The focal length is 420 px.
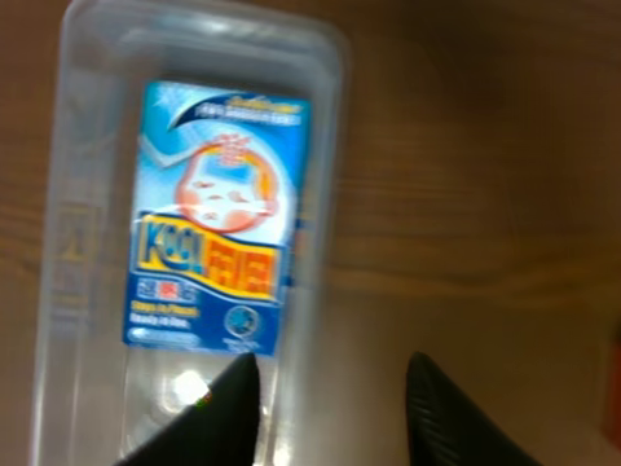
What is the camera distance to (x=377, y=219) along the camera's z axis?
31.4 cm

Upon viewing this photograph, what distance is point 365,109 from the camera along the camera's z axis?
30.6cm

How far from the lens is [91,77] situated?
0.967 feet

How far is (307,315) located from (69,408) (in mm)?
187

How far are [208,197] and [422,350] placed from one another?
19.9 centimetres

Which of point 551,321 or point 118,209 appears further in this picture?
point 551,321

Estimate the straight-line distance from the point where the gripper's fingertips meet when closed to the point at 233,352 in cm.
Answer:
20.5

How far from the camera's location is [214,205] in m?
0.28

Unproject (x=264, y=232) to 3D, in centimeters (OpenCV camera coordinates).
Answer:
(-3.0, 0.0, 28.0)

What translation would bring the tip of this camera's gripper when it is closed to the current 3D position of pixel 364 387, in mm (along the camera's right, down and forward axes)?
(38, 87, 232)

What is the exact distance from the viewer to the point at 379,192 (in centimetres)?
31.3

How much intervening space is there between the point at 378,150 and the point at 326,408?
202 mm

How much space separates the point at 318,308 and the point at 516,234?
0.17m

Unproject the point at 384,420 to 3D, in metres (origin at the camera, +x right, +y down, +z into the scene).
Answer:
(0.060, 0.149, 0.331)

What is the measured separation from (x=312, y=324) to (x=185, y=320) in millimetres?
93

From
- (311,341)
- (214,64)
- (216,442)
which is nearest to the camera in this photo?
(216,442)

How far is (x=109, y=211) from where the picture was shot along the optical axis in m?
0.30

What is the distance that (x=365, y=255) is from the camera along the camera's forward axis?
317mm

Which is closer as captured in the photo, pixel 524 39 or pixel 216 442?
pixel 216 442

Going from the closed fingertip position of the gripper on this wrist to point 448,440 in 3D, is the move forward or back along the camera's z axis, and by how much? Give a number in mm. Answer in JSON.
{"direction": "back", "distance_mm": 33}

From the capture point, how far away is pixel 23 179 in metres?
0.30

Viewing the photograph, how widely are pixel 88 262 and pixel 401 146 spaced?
0.794 ft

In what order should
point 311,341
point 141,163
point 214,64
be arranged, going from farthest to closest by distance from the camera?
point 311,341 → point 214,64 → point 141,163

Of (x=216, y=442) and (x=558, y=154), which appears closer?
(x=216, y=442)

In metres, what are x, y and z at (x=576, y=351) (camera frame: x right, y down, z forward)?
(0.220, 0.098, 0.333)

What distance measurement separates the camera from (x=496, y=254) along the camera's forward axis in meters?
0.32

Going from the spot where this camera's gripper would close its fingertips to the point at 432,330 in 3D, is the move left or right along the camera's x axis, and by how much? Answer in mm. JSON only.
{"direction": "right", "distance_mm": 92}
